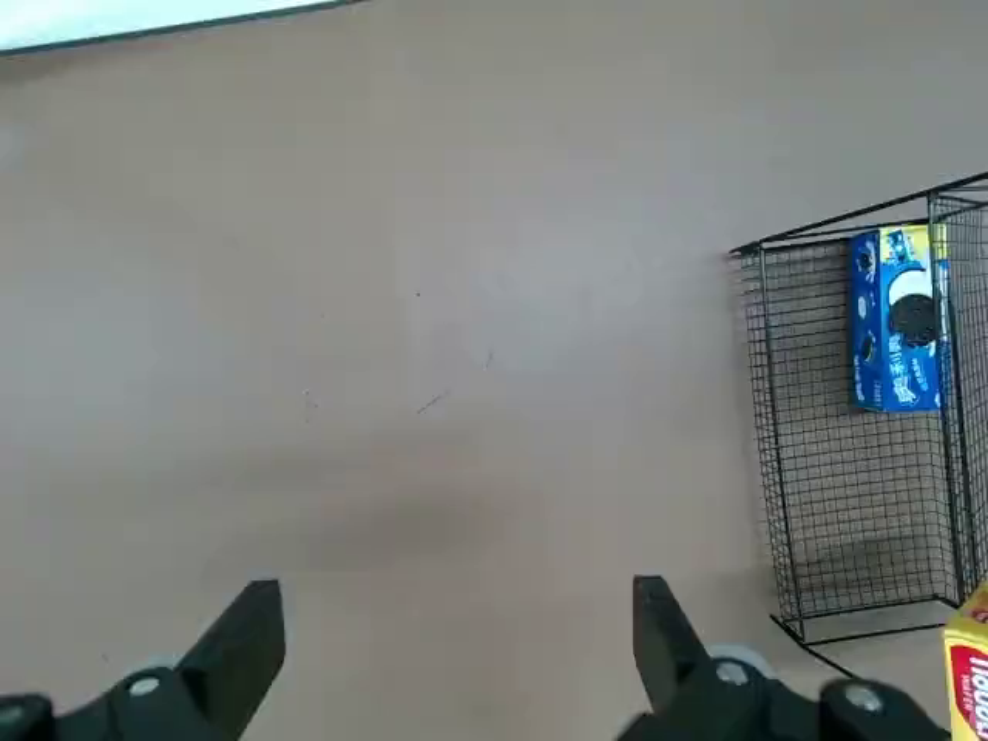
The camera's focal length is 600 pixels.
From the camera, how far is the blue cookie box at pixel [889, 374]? about 55.5 centimetres
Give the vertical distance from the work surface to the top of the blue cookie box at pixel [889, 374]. about 6.7 centimetres
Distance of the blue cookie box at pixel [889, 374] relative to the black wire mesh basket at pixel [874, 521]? about 17.2 centimetres
